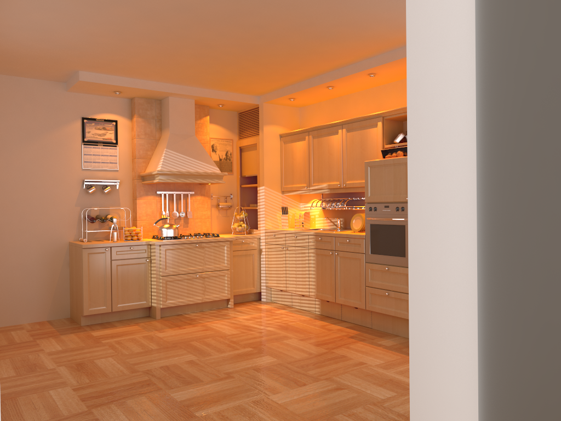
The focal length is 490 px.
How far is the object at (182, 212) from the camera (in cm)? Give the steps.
Edge pixels: (182, 192), (182, 217)
Real size ≈ 32.0 cm
Size in the image = 217 − 192 = 25 px
Distance from the camera = focal length × real size / size in the image = 490 × 32.0 / 25 = 627.2 cm
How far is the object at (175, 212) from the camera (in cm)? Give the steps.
Edge pixels: (174, 192), (177, 218)
Real size ≈ 32.8 cm
Size in the image = √((177 − 174)² + (218 − 192)²) = 26 px
Distance from the camera = focal length × real size / size in the image = 490 × 32.8 / 26 = 618.2 cm
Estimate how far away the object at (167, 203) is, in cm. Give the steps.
Edge pixels: (167, 192), (167, 217)
Real size ≈ 31.1 cm
Size in the image = 217 − 192 = 25 px
Distance from the camera = focal length × real size / size in the image = 490 × 31.1 / 25 = 609.6 cm
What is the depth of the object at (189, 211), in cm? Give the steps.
Edge pixels: (189, 191), (189, 218)
Real size ≈ 34.5 cm
Size in the image = 218 − 191 = 27 px
Distance from the camera = focal length × real size / size in the image = 490 × 34.5 / 27 = 626.1 cm
